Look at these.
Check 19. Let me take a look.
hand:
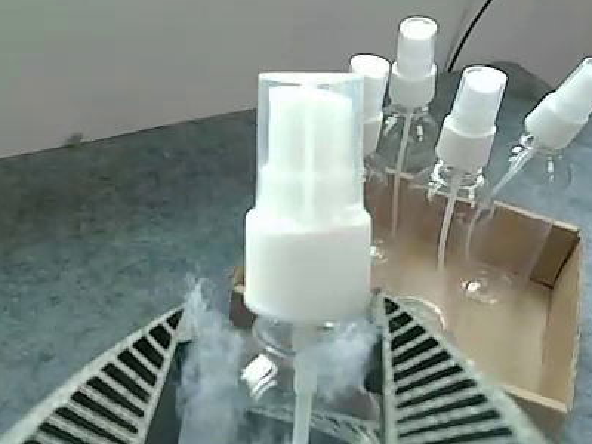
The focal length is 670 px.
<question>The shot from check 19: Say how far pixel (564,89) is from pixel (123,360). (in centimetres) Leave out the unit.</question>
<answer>27.7</answer>
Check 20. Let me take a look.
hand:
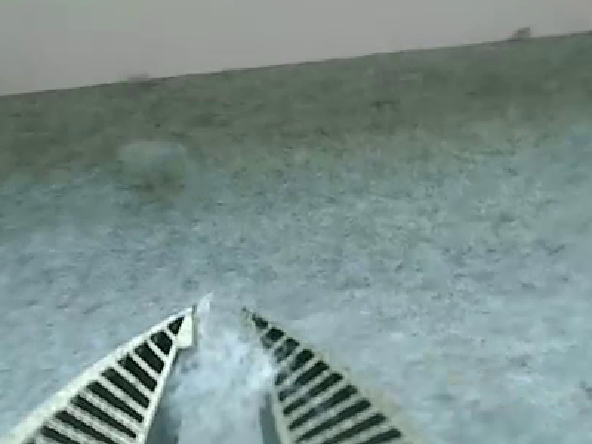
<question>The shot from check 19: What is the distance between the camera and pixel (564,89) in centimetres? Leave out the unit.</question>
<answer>32.5</answer>
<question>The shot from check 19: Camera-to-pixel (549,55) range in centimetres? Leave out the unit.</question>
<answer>76.8</answer>
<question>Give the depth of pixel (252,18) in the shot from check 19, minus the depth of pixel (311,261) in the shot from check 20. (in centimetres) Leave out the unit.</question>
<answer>18.9</answer>
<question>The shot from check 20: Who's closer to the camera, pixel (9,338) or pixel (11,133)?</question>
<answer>pixel (9,338)</answer>
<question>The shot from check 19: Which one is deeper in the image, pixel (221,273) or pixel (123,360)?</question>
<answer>pixel (221,273)</answer>
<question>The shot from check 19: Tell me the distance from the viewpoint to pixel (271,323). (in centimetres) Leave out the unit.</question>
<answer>11.9</answer>
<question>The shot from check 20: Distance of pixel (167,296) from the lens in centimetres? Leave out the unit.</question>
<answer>29.8</answer>
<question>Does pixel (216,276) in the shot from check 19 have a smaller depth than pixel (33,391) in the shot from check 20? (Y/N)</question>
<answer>N</answer>
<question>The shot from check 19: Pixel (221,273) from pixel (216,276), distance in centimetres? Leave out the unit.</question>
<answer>0.4</answer>
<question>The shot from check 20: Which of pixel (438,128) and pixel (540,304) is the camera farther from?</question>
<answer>pixel (438,128)</answer>
